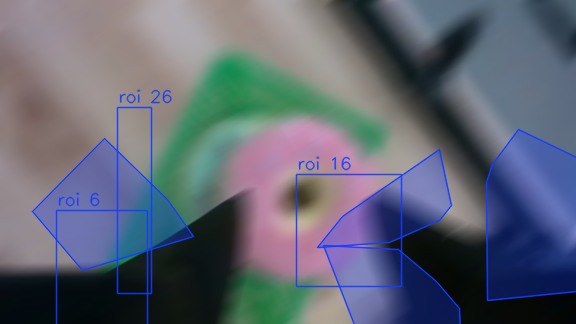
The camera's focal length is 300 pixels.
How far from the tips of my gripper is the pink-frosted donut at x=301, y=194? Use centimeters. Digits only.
3.6
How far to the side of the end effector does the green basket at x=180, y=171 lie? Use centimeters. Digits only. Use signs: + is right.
-7.2
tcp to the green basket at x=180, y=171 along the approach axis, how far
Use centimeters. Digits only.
6.1
